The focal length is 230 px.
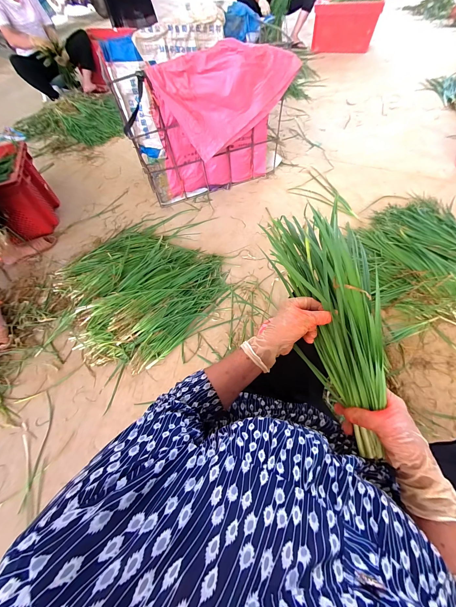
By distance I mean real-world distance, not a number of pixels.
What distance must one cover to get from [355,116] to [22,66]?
2.546 meters

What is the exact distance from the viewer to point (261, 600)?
129 mm

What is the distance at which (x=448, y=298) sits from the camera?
0.892 metres

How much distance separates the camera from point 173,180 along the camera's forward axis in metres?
1.248

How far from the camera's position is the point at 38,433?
0.839 m

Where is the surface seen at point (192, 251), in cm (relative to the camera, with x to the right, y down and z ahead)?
(-17.9, -26.3, 115.1)

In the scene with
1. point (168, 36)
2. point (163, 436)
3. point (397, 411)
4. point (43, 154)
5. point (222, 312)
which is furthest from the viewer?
point (43, 154)

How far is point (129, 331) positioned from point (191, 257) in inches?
18.04

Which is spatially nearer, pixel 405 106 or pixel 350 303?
pixel 350 303

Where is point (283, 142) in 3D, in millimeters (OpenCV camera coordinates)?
(400, -1156, 1628)

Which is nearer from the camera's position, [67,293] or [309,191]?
[67,293]

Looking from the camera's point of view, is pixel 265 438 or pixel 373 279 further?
pixel 373 279

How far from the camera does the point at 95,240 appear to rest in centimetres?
123.8

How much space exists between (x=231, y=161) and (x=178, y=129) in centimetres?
33.3

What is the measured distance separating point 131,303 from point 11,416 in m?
0.645

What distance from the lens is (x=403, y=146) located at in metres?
1.520

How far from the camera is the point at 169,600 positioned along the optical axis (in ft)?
0.412

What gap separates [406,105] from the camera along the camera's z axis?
1.765 m

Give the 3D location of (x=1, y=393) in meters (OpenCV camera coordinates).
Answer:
(-0.928, 0.370, 0.926)

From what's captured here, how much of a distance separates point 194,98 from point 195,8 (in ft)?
2.045

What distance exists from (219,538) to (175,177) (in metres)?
1.407

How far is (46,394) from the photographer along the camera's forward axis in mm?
903

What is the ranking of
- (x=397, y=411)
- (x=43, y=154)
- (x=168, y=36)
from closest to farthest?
(x=397, y=411) → (x=168, y=36) → (x=43, y=154)
